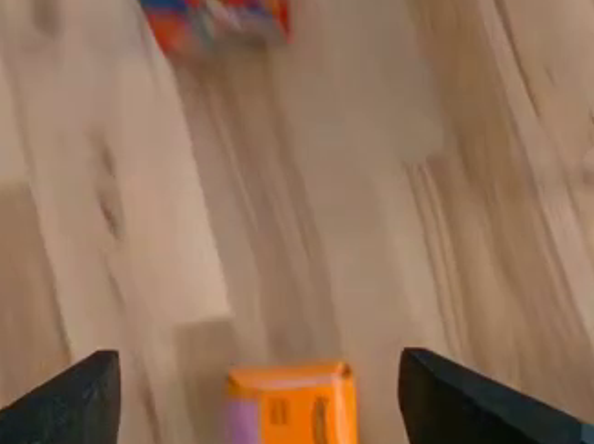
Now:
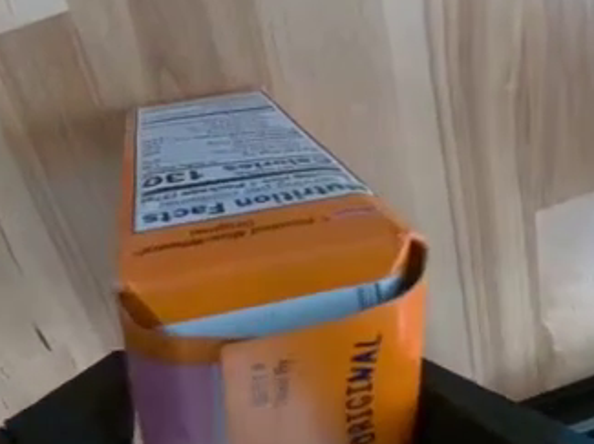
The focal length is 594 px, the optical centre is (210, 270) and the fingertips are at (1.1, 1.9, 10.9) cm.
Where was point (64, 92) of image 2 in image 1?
[221, 358]
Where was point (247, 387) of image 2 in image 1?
[268, 413]
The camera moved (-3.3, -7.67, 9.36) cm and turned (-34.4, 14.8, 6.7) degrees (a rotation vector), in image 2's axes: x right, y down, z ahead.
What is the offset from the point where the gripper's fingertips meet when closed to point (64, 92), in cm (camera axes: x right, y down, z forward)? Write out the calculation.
Same point in image 1: (221, 358)
Lens distortion: small
With the camera's turn undone = (221, 358) rotated by (34.4, -14.8, -6.7) degrees = (41, -16)
Disparity in y = -16 - 92 = -108 px
Pixels from centre = -16 - 270 = -286 px
Depth = (focal length × move down - pixels from centre × move ahead) / disparity = (594 × (-7.67) - (-286) × 9.36) / (-108) = (-4555.98 - (-2676.96)) / (-108) = -1879.02 / (-108) = 17.4 cm
Right of the camera = (x - centre x) × depth / focal length = (64 - 210) × 17.4 / 594 = -4.3 cm
Down from the camera = (y - centre y) × depth / focal length = (92 - 270) × 17.4 / 594 = -5.2 cm
From the fingertips = (right, down, depth) - fingertips = (-4.3, -5.2, 17.4) - (1.1, 1.9, 10.9) = (-5.4, -7.1, 6.5) cm
Is that point where the fingertips would close? no
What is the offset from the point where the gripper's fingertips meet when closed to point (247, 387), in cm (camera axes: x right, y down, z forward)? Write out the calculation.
Same point in image 1: (268, 413)
Lens distortion: small
With the camera's turn undone = (268, 413) rotated by (34.4, -14.8, -6.7) degrees = (103, 43)
Disparity in y = 43 - 387 = -344 px
Pixels from centre = 43 - 270 = -227 px
Depth = (focal length × move down - pixels from centre × move ahead) / disparity = (594 × (-7.67) - (-227) × 9.36) / (-344) = (-4555.98 - (-2124.72)) / (-344) = -2431.26 / (-344) = 7.1 cm
Right of the camera = (x - centre x) × depth / focal length = (247 - 210) × 7.1 / 594 = 0.4 cm
Down from the camera = (y - centre y) × depth / focal length = (387 - 270) × 7.1 / 594 = 1.4 cm
From the fingertips = (right, down, depth) - fingertips = (0.4, 1.4, 7.1) - (1.1, 1.9, 10.9) = (-0.7, -0.5, -3.8) cm
Is that point where the fingertips would close? maybe
